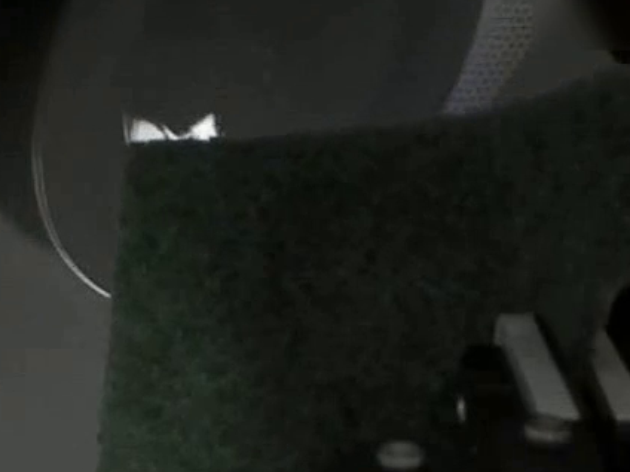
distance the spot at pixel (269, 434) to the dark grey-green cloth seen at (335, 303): 2.7 cm.
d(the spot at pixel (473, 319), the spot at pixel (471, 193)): 2.2 cm.
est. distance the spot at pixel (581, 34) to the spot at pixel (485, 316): 5.5 cm.
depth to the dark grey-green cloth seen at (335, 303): 18.3 cm.
